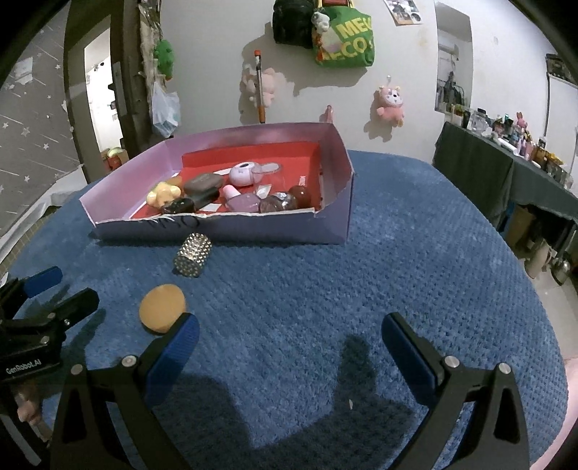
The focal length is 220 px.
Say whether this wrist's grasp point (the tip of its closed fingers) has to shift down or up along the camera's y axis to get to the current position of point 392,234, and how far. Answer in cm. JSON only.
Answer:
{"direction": "up", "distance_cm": 5.3}

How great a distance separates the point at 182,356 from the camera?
0.280 ft

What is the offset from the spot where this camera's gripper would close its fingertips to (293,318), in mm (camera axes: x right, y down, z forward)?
(1, 7, 10)

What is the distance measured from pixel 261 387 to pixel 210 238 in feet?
0.455

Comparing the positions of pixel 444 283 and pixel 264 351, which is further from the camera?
pixel 444 283

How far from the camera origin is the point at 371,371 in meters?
0.107

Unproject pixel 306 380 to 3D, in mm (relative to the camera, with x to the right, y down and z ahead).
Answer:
(9, 72, 108)

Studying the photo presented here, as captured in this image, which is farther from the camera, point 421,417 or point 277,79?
point 277,79

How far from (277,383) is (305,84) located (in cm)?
136.0

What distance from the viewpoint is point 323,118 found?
1.132 m

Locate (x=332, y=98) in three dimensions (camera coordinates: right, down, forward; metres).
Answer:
(0.248, -0.877, 1.044)

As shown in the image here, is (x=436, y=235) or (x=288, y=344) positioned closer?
(x=288, y=344)

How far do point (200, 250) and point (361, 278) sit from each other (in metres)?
0.128

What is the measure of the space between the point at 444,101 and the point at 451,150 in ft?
1.154

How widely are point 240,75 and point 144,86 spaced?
0.588 m

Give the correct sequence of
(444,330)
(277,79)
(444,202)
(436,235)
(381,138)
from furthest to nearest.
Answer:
(381,138), (277,79), (444,202), (436,235), (444,330)

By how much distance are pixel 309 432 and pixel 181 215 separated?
17.9 centimetres

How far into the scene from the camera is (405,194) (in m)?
0.263

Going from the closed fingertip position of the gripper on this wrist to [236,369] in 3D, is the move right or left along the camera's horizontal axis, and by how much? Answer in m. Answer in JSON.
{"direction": "left", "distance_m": 0.032}

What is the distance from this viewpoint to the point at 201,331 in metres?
0.133

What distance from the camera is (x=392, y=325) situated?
0.311 feet

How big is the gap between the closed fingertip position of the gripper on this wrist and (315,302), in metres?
0.025

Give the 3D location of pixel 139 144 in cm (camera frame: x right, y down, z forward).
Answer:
(-57.1, -40.5, 63.2)

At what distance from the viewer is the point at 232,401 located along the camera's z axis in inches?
3.89

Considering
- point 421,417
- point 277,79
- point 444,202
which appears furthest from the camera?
point 277,79

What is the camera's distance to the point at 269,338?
12.9 centimetres

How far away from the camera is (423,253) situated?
17.6 cm
